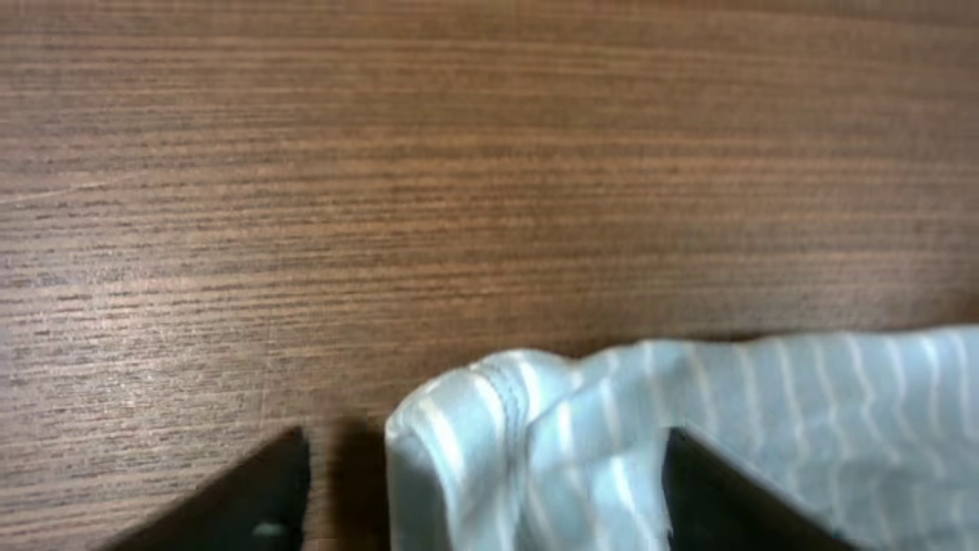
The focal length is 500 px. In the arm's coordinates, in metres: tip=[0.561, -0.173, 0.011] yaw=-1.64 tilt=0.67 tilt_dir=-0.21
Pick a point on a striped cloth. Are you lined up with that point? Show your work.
Striped cloth: at (837, 412)
Spot straight below the gripper: (483, 449)
Offset right in the image ≈ 0.090 m
Offset up in the image ≈ 0.007 m
Image right, in the arm's axes = (cos(yaw), sin(yaw)) = (cos(-1.64), sin(-1.64)) = (-0.069, -0.998)
Image up, in the arm's axes = (-sin(yaw), cos(yaw)) = (0.998, -0.069)
Move = offset right × image right + offset up × image up = 0.090 × (-0.069, -0.998) + 0.007 × (0.998, -0.069) = (0.001, -0.090) m
New position = tip + move = (0.561, -0.173) + (0.001, -0.090) = (0.562, -0.263) m
Distance to move = √(0.001² + (-0.090)²) = 0.090 m
Lined up (within 0.02 m)? 0.090 ≥ 0.02, so no
